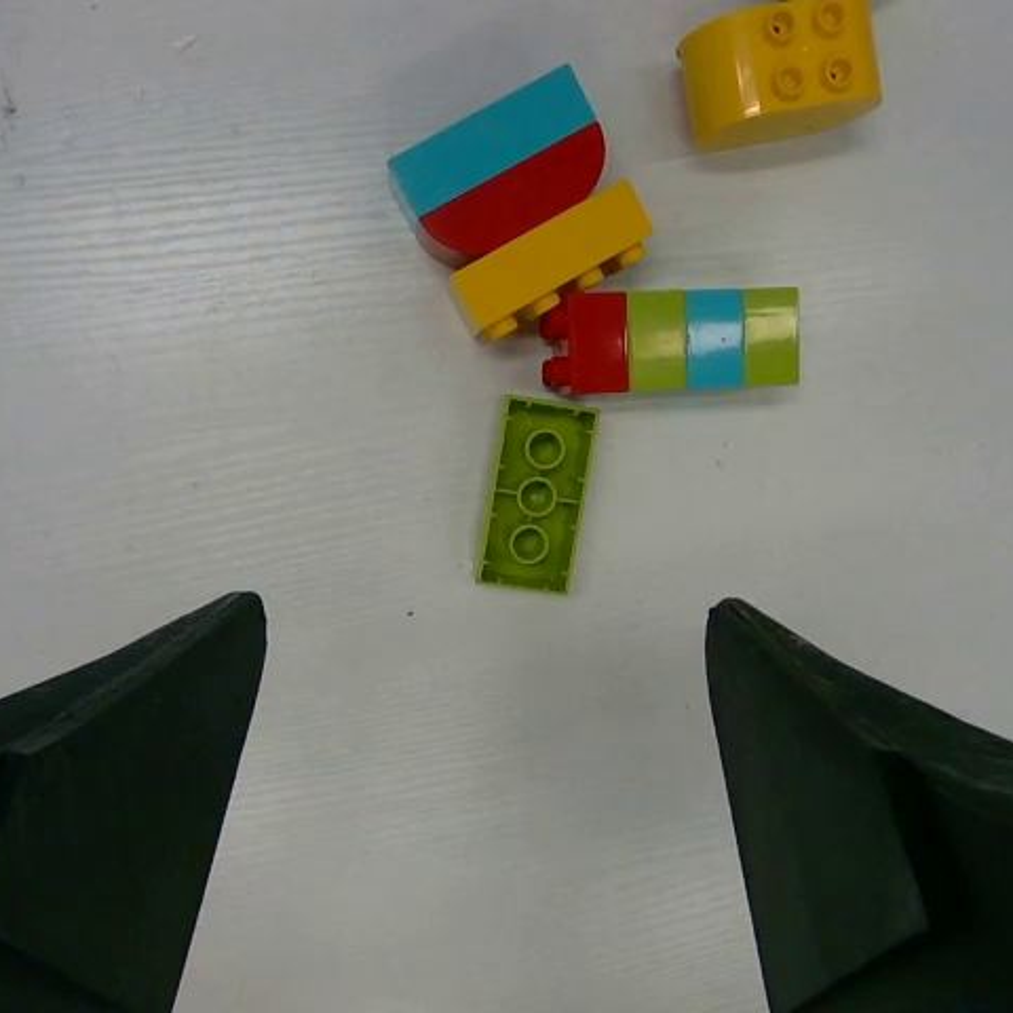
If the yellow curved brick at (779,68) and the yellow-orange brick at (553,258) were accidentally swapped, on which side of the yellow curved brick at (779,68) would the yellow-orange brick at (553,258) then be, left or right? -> Right
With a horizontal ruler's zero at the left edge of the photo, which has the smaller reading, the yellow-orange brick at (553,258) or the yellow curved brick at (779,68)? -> The yellow-orange brick
